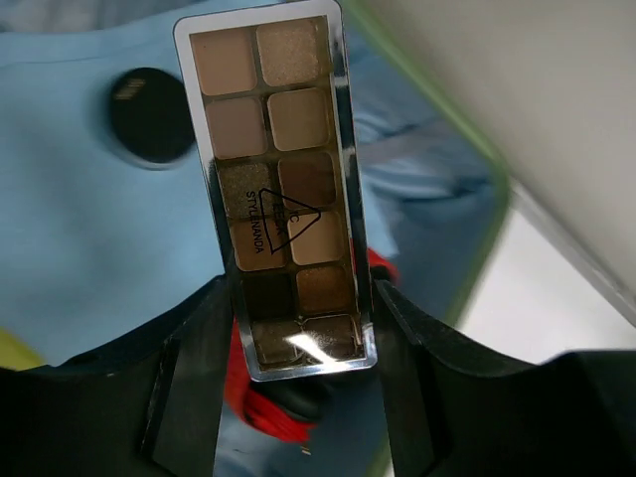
The estimated distance from the spot at [106, 78] to the small black round case at pixel [149, 115] is 3.5cm.
The eyeshadow palette at pixel [284, 180] lies at roughly 12.3cm from the camera.
The scene depth at the spot at [601, 89] is 40.7cm.
The distance between the camera and the small black round case at pixel [149, 115] comes out to 24.7cm.
Between the spot at [617, 122] and the spot at [106, 78], the object deeper in the scene is the spot at [617, 122].
Measured from the camera, the spot at [117, 409] is 6.2cm away.
From where the picture was taken, the spot at [375, 446] is about 32.3cm away.
Looking through the camera, the spot at [195, 405] is about 9.9cm away.
